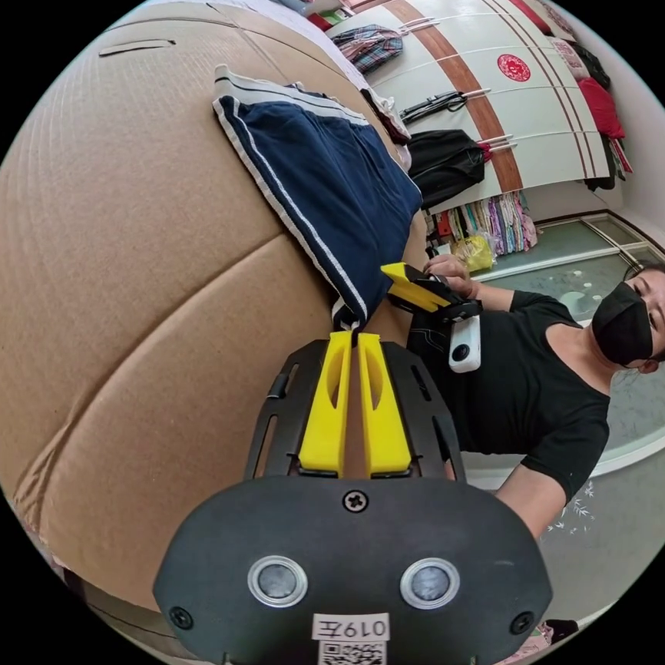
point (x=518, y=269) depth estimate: 1.738 m
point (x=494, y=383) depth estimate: 0.378 m
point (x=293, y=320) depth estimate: 0.203 m
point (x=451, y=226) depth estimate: 2.211 m
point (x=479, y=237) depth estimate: 1.908 m
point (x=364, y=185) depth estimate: 0.304 m
